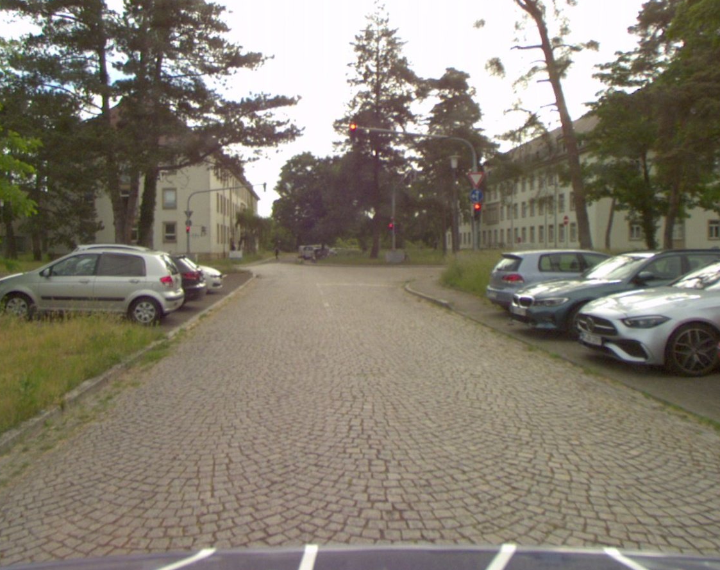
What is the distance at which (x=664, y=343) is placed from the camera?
7.23m

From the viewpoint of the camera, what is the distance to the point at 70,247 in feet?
189

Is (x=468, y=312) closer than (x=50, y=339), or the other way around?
(x=50, y=339)

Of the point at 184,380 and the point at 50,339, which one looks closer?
the point at 184,380

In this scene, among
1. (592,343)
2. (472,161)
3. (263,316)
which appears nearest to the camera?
(592,343)

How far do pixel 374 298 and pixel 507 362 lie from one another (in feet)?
32.7

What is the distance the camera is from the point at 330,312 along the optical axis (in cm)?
1462

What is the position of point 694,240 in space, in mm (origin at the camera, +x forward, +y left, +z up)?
(63974, -34413, 4775)

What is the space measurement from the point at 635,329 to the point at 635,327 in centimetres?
3

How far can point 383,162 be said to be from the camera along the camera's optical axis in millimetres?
54074

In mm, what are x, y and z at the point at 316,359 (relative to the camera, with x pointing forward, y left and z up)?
(8620, 695, -1078)

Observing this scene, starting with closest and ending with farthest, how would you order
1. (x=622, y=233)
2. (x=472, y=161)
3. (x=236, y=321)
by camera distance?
1. (x=236, y=321)
2. (x=472, y=161)
3. (x=622, y=233)

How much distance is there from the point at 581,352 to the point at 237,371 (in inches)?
189

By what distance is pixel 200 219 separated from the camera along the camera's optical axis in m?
58.7

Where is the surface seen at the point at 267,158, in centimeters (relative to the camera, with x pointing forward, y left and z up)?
(3041, 508, 669)

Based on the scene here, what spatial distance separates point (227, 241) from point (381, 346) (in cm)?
6147

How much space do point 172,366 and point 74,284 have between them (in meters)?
3.92

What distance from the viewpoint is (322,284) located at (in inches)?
980

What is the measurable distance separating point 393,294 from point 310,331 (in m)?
9.22

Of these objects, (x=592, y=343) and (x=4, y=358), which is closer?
(x=4, y=358)

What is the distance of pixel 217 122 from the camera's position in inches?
1273

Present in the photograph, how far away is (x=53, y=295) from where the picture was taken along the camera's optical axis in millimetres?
10805

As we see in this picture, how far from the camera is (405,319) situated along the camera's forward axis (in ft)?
43.9
